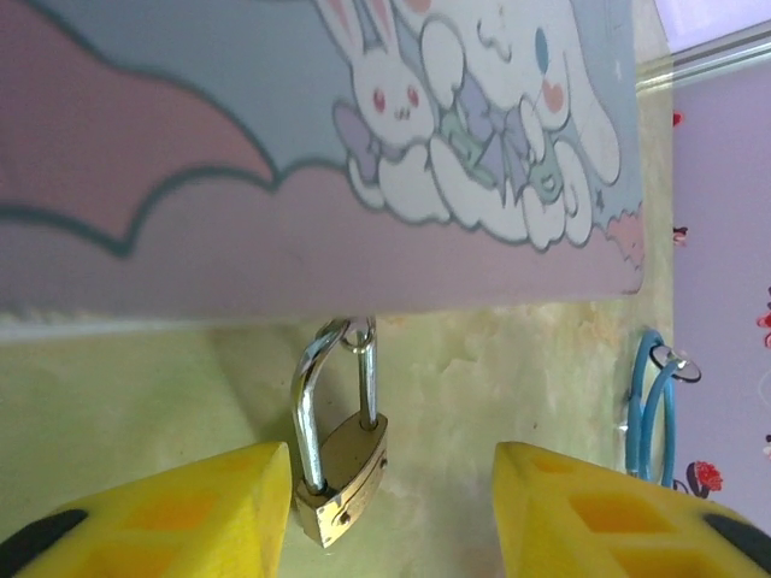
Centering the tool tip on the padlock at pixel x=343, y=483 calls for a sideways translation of 12 mm left.
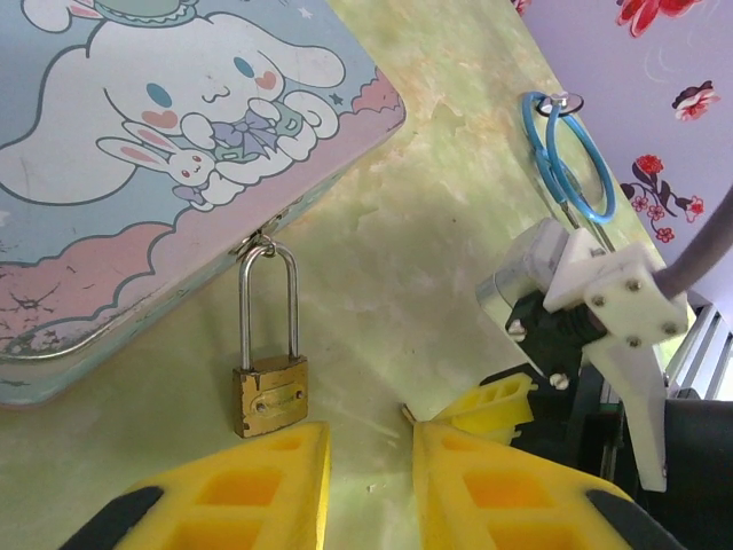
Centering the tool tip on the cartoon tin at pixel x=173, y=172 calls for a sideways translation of 54 mm left.
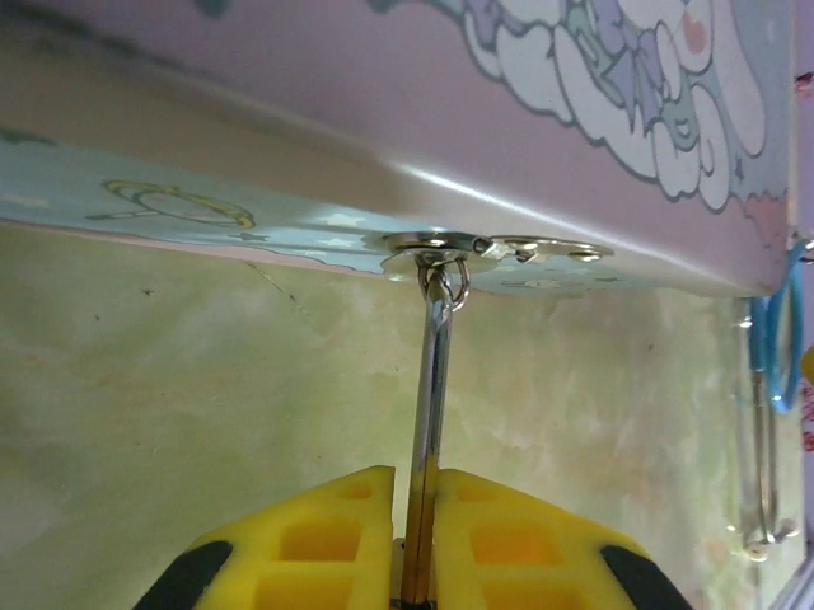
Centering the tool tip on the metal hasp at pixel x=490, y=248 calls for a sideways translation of 10 mm right.
